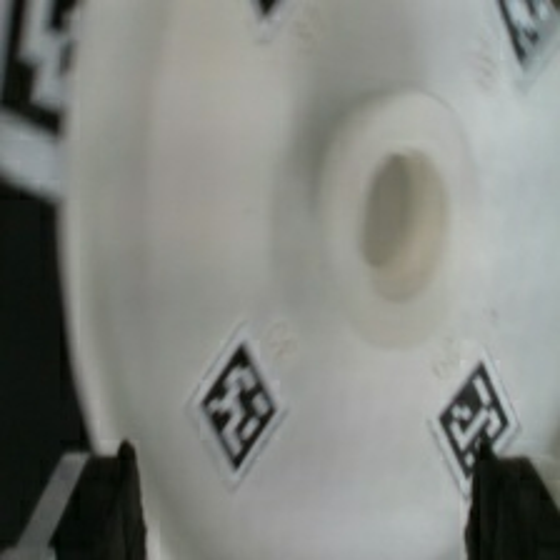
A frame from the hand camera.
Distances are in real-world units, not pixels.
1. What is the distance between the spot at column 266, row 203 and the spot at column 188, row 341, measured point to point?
3.9 cm.
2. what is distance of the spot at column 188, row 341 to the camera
14.2 cm.
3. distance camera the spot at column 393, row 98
11.4 cm.
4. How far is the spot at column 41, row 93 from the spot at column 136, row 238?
4.1 cm.
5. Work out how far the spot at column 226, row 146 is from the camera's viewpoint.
14.0 cm.
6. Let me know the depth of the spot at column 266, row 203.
14.2 cm.
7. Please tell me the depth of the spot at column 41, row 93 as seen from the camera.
13.4 cm.
